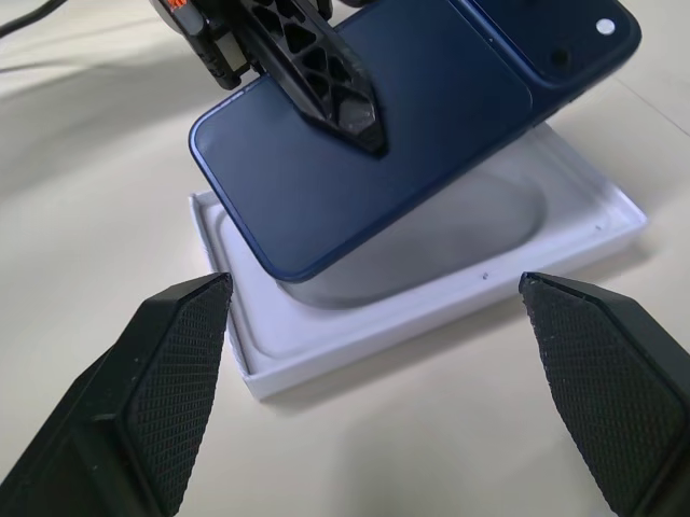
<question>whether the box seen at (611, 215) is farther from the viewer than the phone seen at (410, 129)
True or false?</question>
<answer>True</answer>
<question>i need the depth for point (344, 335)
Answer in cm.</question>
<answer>The depth of point (344, 335) is 16.1 centimeters.</answer>
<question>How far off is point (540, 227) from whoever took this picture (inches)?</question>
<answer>The z-distance from the camera to point (540, 227) is 7.4 inches.</answer>
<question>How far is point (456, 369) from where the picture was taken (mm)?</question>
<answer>The depth of point (456, 369) is 155 millimeters.</answer>
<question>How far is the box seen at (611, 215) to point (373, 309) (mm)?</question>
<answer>Taking depth into account, the box seen at (611, 215) and point (373, 309) are 119 millimeters apart.</answer>
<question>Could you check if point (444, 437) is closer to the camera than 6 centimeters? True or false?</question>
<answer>False</answer>
